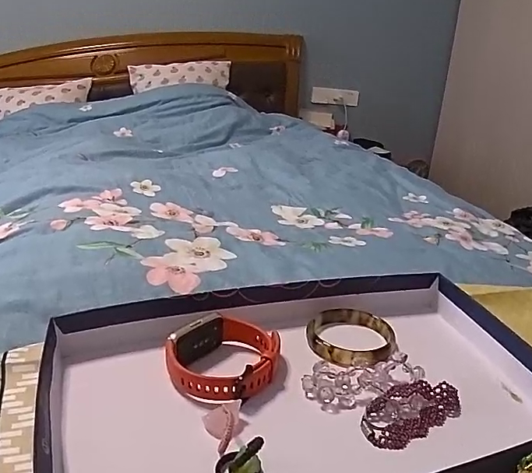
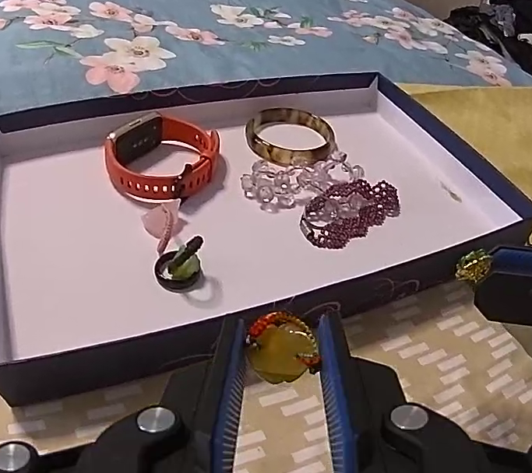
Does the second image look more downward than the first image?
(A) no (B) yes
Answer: B
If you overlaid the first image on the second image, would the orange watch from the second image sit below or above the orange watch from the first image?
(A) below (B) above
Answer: B
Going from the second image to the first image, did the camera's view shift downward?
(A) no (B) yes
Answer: A
